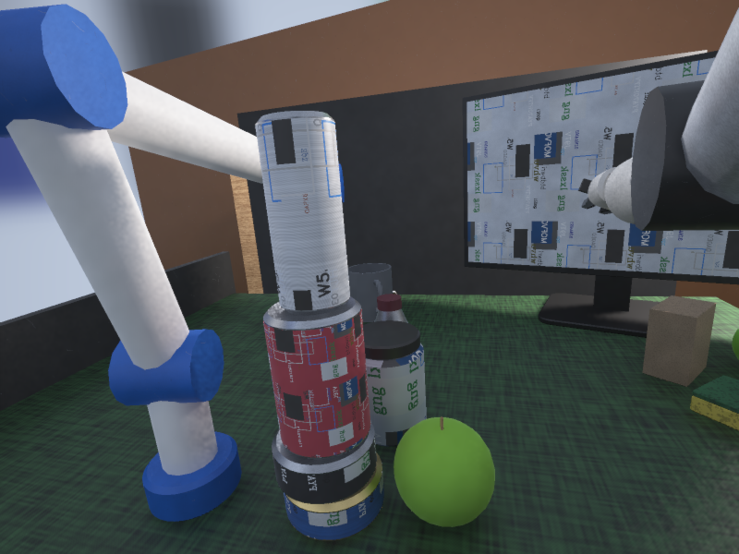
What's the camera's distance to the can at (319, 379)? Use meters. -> 0.265 metres
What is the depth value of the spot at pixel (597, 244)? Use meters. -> 0.668 metres
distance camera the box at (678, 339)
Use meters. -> 0.457 metres
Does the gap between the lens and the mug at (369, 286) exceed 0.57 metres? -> yep
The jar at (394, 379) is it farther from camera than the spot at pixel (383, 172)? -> nope
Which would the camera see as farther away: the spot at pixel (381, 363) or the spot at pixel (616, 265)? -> the spot at pixel (616, 265)
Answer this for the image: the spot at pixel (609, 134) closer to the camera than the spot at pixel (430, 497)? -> nope
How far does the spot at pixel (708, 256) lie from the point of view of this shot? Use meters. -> 0.590 metres
